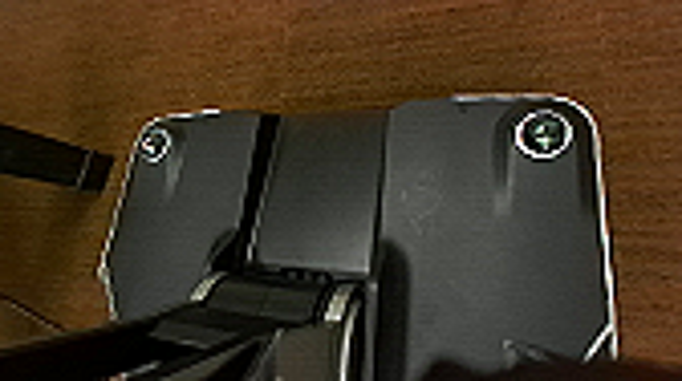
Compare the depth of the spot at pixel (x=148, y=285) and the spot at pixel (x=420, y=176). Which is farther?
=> It would be the spot at pixel (x=148, y=285).
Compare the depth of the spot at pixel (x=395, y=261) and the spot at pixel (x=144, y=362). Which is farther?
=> It would be the spot at pixel (x=395, y=261).
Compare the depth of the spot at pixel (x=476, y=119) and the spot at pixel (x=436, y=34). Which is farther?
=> It would be the spot at pixel (x=436, y=34).
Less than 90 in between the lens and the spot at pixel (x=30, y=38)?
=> Yep.
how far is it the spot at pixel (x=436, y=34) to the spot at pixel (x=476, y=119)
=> Straight line: 14.7 in.
